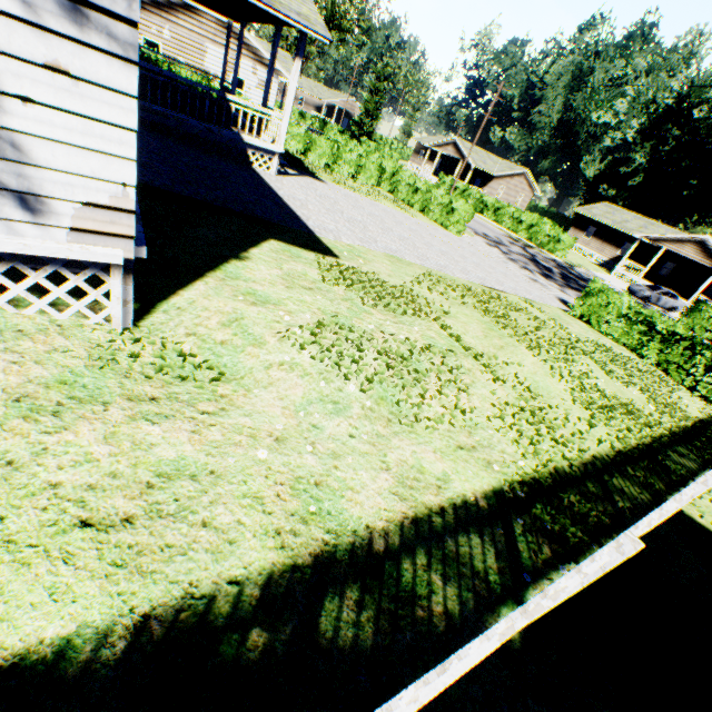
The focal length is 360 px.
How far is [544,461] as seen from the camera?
526 centimetres

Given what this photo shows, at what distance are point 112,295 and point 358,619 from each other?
3.80 metres

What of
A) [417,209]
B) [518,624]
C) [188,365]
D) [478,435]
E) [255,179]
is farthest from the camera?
[417,209]

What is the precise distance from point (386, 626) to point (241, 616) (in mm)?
1040

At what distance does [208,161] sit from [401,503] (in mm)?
10984

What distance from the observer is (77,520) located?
2.40m

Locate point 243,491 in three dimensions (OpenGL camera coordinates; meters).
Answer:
(-0.96, -1.14, -3.01)

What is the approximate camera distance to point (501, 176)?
51750 millimetres

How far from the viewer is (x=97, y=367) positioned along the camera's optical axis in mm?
3441

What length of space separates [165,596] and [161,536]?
0.40m

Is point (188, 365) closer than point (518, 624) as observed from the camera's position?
No

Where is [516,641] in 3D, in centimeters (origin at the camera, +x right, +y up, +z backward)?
(130, -232, -289)

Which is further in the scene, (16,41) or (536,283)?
(536,283)

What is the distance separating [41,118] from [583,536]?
21.4ft

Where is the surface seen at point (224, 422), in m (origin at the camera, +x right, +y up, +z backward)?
(-1.32, -0.66, -3.56)

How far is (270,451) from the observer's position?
3492mm

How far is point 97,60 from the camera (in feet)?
8.71

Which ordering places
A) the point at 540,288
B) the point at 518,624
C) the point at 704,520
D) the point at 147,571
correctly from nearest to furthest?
1. the point at 518,624
2. the point at 147,571
3. the point at 704,520
4. the point at 540,288

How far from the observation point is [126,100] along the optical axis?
2865 millimetres

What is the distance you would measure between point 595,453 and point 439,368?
10.2 ft

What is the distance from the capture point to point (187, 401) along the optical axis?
11.8ft

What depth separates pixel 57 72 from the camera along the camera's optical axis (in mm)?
2605

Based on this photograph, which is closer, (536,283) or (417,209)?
(536,283)
